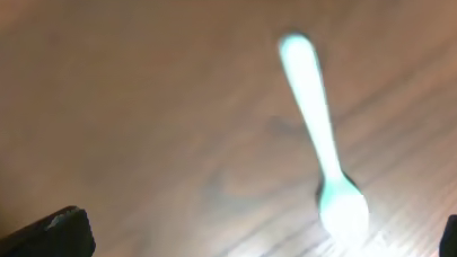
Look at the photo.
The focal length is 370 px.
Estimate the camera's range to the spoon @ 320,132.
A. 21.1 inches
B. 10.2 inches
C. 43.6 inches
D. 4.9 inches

B

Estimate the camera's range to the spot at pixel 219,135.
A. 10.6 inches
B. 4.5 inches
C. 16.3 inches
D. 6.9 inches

A

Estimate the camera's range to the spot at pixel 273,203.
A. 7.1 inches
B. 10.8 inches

B

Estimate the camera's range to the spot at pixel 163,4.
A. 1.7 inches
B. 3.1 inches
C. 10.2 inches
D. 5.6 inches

C

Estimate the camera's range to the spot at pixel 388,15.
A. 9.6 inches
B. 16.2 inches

A

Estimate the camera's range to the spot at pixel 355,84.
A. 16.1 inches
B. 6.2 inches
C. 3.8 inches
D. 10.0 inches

D

